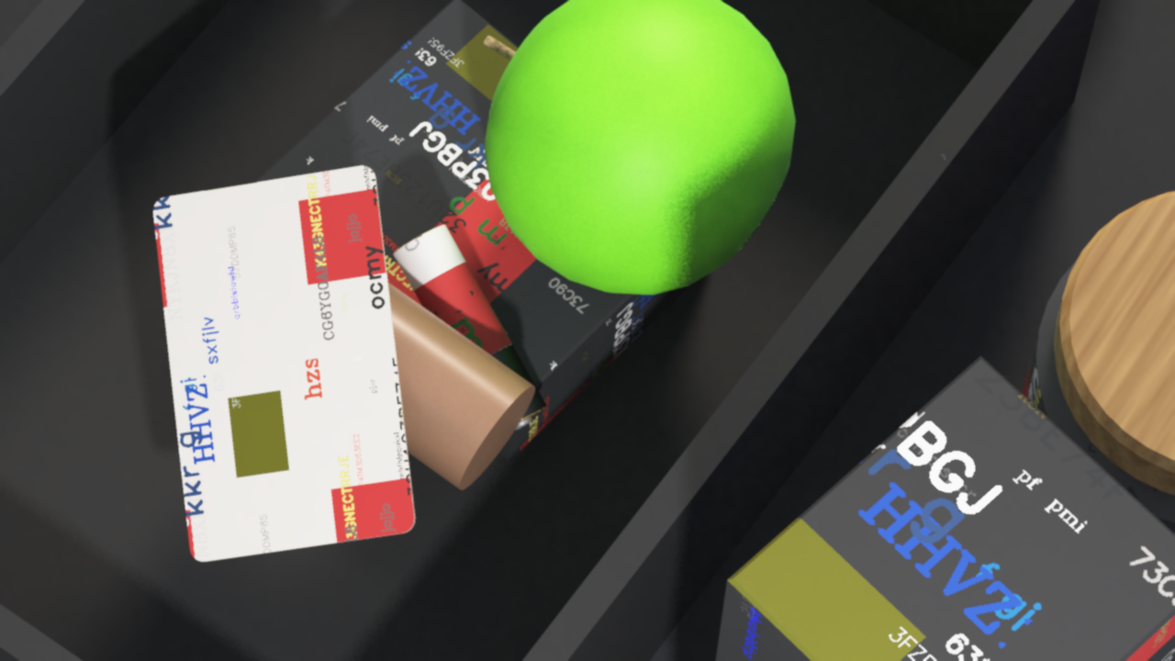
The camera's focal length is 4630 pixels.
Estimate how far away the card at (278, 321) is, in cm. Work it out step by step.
Physical size ~ 8.6 cm
Edge pixels: (262, 182), (304, 546)
Size in pixels = sqrt((304 - 262)**2 + (546 - 182)**2) = 366 px
Distance from the camera = focal length * physical size / size in pixels = 4630 * 8.6 / 366 = 108.8 cm
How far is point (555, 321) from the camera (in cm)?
112.0
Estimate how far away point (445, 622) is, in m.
1.12
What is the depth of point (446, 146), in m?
1.14
